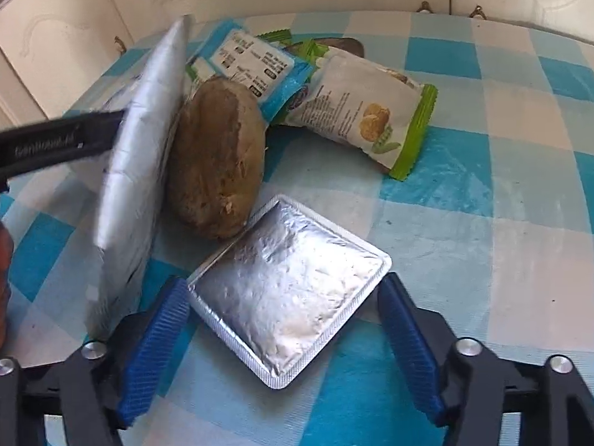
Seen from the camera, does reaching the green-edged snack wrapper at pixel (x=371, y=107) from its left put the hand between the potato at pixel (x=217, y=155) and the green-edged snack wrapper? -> Yes
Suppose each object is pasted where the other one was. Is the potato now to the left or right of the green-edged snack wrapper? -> Right
